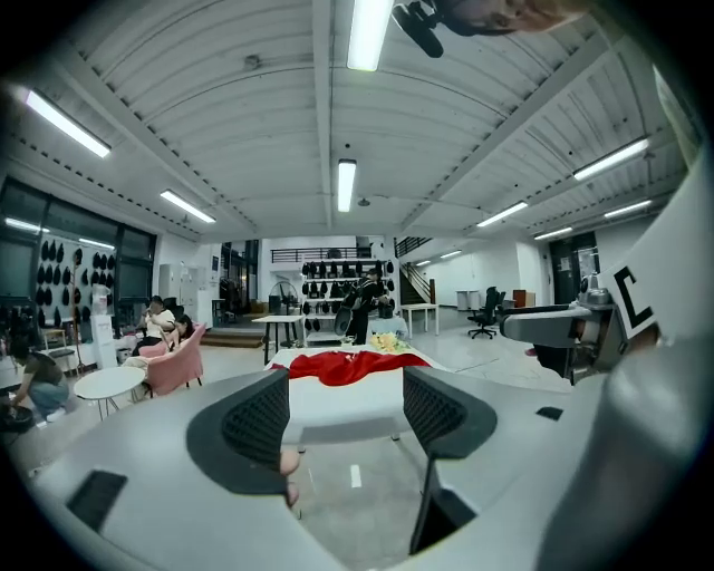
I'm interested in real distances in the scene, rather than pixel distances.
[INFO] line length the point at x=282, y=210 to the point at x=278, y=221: 58 centimeters
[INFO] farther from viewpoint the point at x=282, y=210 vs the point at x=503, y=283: the point at x=503, y=283
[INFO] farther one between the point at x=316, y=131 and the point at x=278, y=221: the point at x=278, y=221
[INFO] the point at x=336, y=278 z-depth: 358 centimeters
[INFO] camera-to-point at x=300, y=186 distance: 244 centimeters
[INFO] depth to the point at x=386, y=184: 253 centimeters
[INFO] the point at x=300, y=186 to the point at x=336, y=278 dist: 191 centimeters
